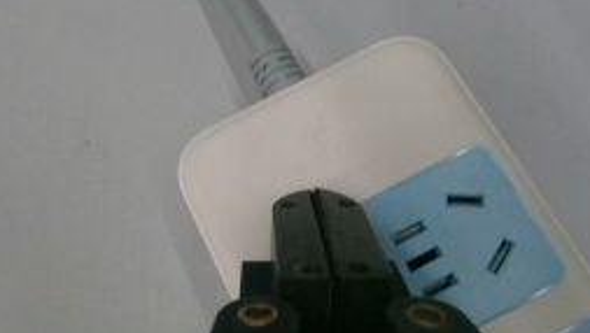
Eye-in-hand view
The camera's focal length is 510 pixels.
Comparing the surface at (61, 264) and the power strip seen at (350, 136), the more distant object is the surface at (61, 264).
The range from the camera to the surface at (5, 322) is 0.135 meters.
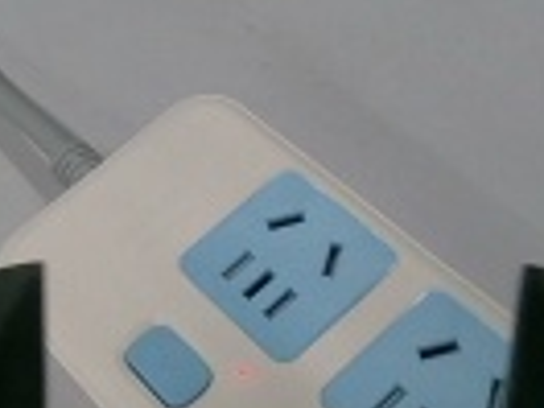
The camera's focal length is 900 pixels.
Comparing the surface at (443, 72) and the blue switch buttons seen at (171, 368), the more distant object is the surface at (443, 72).
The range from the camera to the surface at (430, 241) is 0.219 meters.
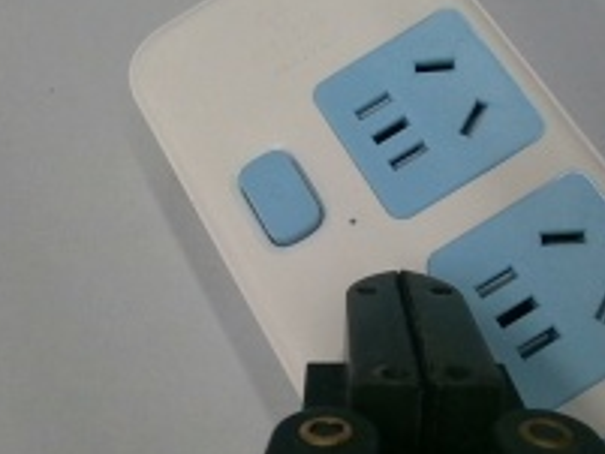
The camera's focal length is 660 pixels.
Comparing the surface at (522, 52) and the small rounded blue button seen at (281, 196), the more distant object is the surface at (522, 52).
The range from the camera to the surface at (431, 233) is 0.119 meters.
